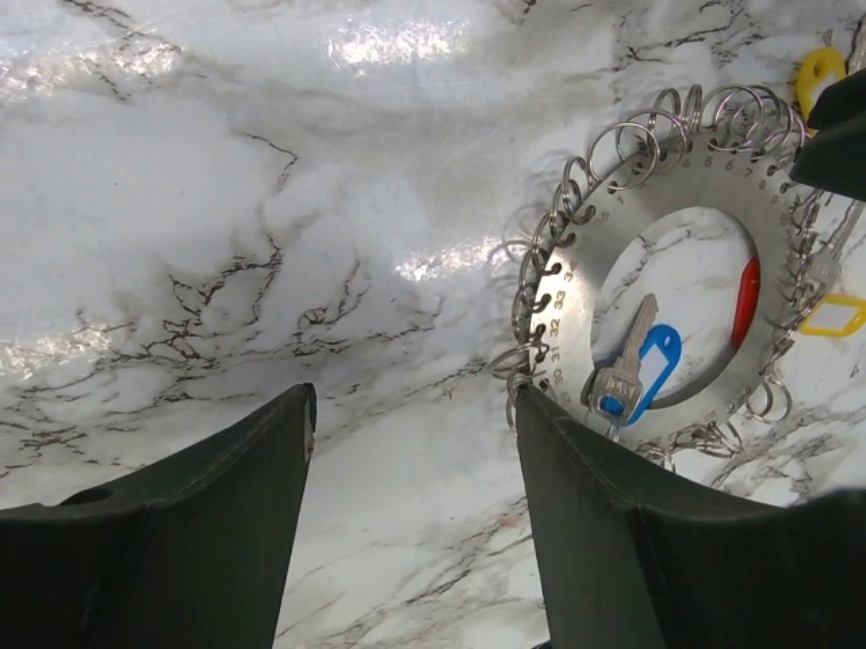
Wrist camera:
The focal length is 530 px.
Tap the yellow tag seen at [836, 317] on its left side, camera view. Does the yellow tag seen at [836, 317] end up closer or farther, relative to the silver key seen at [617, 388]?
A. farther
B. closer
A. farther
Turned a quarter turn counterclockwise, would the yellow tag seen at [836, 317] sit above the blue tag seen at [663, 338] in the picture?
A. no
B. yes
B. yes
